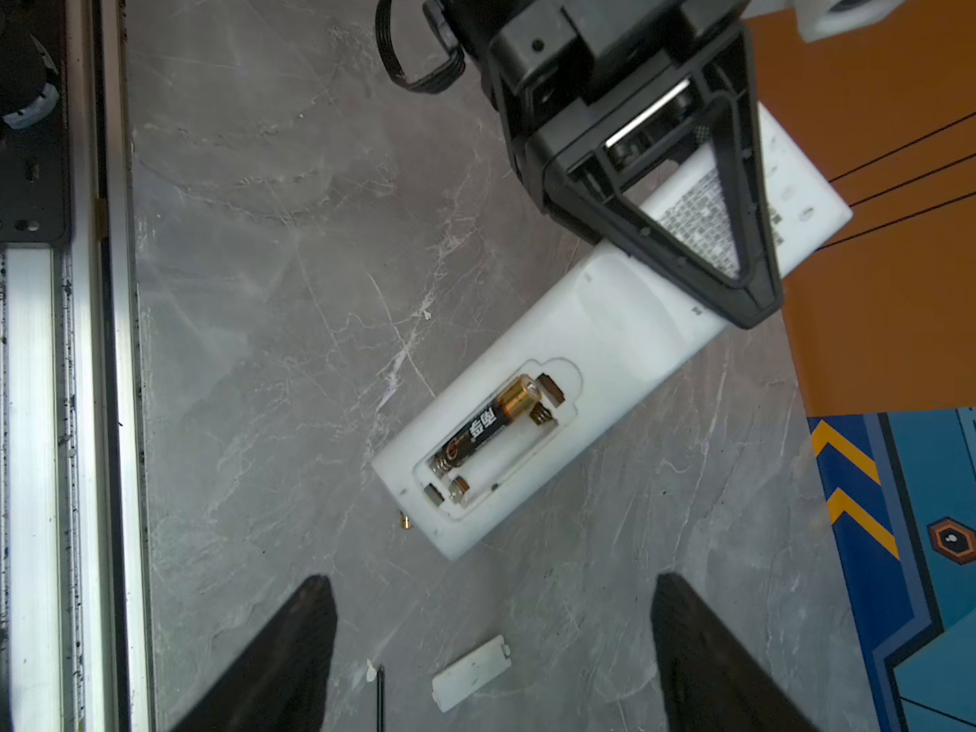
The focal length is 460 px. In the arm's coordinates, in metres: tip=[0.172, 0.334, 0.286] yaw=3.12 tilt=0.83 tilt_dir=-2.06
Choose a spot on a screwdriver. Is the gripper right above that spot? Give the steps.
Screwdriver: pixel (381, 705)
Going straight down, the gripper lands at: (327, 501)
Error right in the image ≈ 0.046 m
Error up in the image ≈ -0.128 m
Image right, in the arm's axes = (cos(yaw), sin(yaw)) = (cos(3.12), sin(3.12)) = (-1.000, 0.022)
Image up, in the arm's axes = (-sin(yaw), cos(yaw)) = (-0.022, -1.000)
Move = error right * image right + error up * image up = 0.046 * (-1.000, 0.022) + (-0.128) * (-0.022, -1.000) = (-0.043, 0.129) m
Goal = tip + move = (0.172, 0.334) + (-0.043, 0.129) = (0.129, 0.463) m
Distance to move = sqrt((-0.043)^2 + 0.129^2) = 0.136 m
Lined up (within 0.02 m)? 0.136 >= 0.02, so no
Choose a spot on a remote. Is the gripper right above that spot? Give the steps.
Remote: pixel (607, 321)
Going straight down, the gripper lands at: (327, 501)
Error right in the image ≈ 0.054 m
Error up in the image ≈ 0.068 m
Image right, in the arm's axes = (cos(yaw), sin(yaw)) = (cos(3.12), sin(3.12)) = (-1.000, 0.022)
Image up, in the arm's axes = (-sin(yaw), cos(yaw)) = (-0.022, -1.000)
Move = error right * image right + error up * image up = 0.054 * (-1.000, 0.022) + 0.068 * (-0.022, -1.000) = (-0.055, -0.067) m
Goal = tip + move = (0.172, 0.334) + (-0.055, -0.067) = (0.117, 0.267) m
Distance to move = sqrt((-0.055)^2 + (-0.067)^2) = 0.087 m
Lined up (within 0.02 m)? 0.087 >= 0.02, so no
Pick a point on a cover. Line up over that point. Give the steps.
Cover: pixel (471, 673)
Going straight down, the gripper lands at: (327, 501)
Error right in the image ≈ 0.113 m
Error up in the image ≈ -0.120 m
Image right, in the arm's axes = (cos(yaw), sin(yaw)) = (cos(3.12), sin(3.12)) = (-1.000, 0.022)
Image up, in the arm's axes = (-sin(yaw), cos(yaw)) = (-0.022, -1.000)
Move = error right * image right + error up * image up = 0.113 * (-1.000, 0.022) + (-0.120) * (-0.022, -1.000) = (-0.110, 0.122) m
Goal = tip + move = (0.172, 0.334) + (-0.110, 0.122) = (0.062, 0.456) m
Distance to move = sqrt((-0.110)^2 + 0.122^2) = 0.164 m
Lined up already (within 0.02 m)? 0.164 >= 0.02, so no
